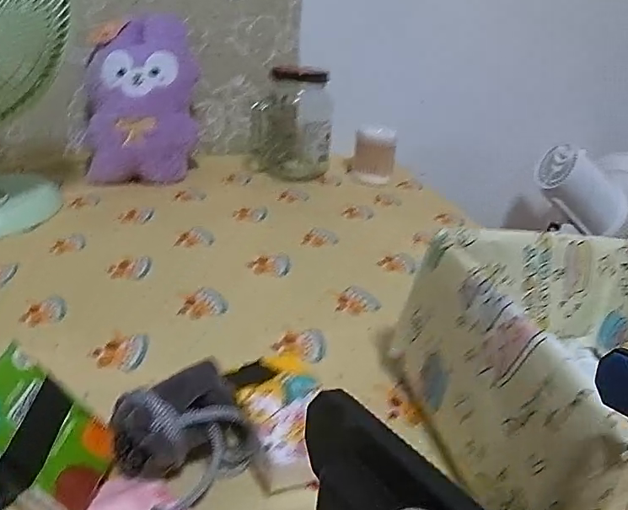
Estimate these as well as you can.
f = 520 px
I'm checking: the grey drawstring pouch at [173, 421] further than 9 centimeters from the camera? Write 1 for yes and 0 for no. 1
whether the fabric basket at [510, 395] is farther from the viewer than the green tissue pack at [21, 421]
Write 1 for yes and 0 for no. 1
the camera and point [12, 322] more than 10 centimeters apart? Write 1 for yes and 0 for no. 1
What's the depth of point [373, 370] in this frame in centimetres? About 32.8 centimeters
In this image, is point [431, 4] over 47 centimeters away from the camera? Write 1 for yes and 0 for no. 1
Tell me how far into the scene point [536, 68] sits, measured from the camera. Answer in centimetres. About 83.2 centimeters
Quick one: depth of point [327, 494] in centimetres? About 8.2 centimeters
